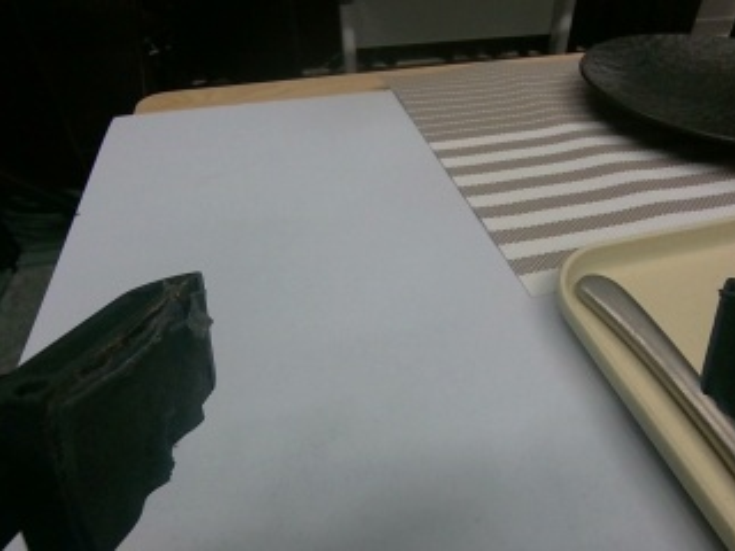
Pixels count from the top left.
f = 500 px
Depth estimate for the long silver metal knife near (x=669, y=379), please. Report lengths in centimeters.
17.0 cm from the camera.

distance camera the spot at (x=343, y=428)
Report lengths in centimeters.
Looks like 17.3 cm.

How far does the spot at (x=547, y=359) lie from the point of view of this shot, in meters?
0.189 m or so.

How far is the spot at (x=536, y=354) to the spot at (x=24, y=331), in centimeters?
They're about 118.5 cm apart.

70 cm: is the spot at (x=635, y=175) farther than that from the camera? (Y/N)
N.

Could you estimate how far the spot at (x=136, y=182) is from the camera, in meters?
I'd say 0.304 m.

